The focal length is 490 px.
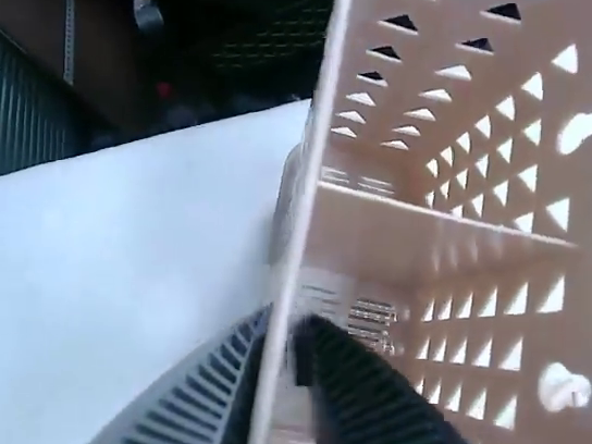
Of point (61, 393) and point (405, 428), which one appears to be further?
point (61, 393)

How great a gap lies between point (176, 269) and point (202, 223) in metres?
0.025

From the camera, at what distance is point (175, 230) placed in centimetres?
23.7

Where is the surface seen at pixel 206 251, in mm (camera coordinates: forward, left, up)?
(232, 42, -14)

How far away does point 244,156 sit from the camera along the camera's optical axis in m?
0.241

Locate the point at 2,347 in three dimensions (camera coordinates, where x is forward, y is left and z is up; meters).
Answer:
(0.238, 0.141, -0.060)

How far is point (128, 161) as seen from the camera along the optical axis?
25.1cm

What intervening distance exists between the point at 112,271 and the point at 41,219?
5.0 cm

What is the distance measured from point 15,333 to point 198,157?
0.122 m

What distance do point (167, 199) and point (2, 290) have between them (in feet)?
0.307

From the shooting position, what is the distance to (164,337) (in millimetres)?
226

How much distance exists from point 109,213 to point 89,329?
0.184 ft

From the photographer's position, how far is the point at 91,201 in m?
0.249

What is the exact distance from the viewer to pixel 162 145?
0.251 metres

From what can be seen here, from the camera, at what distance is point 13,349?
9.32 inches

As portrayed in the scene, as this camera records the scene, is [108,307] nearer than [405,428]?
No

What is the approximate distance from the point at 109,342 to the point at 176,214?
6.7 centimetres

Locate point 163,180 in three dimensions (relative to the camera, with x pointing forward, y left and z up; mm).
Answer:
(245, 65, 21)

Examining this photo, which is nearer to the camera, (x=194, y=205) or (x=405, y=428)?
(x=405, y=428)

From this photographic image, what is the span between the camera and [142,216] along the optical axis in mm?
242

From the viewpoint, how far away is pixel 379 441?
0.277 ft
